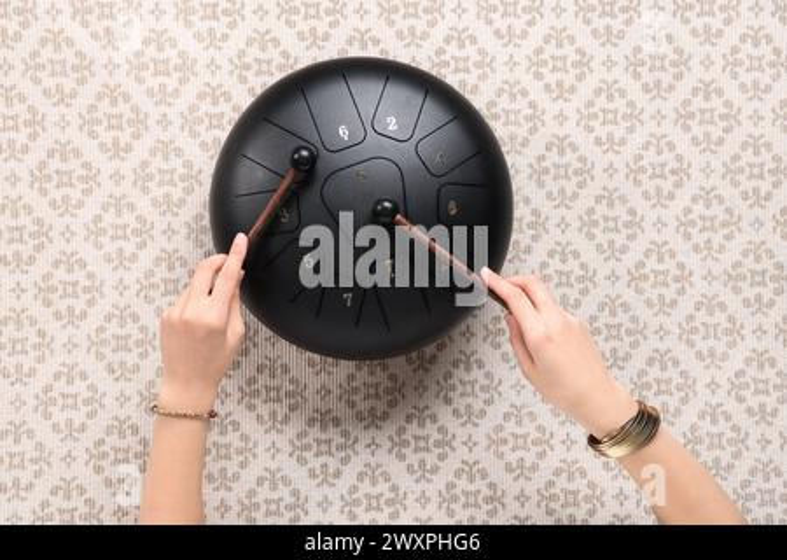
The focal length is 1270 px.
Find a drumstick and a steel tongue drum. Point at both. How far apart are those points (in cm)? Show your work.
Drumstick: pixel (432, 245), depth: about 110.3 cm
Steel tongue drum: pixel (354, 198), depth: about 110.1 cm
Offset in the image plane: about 8.0 cm
Depth offset = 110.3 - 110.1 = 0.2 cm
Distance = sqrt(offset in the image plane^2 + depth offset^2) = sqrt(8.0^2 + 0.2^2) = 8.0 cm
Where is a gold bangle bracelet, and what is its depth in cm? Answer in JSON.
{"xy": [628, 434], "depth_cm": 105.8}
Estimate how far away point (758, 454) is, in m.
1.338
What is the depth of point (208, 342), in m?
1.095
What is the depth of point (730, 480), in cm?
133.6
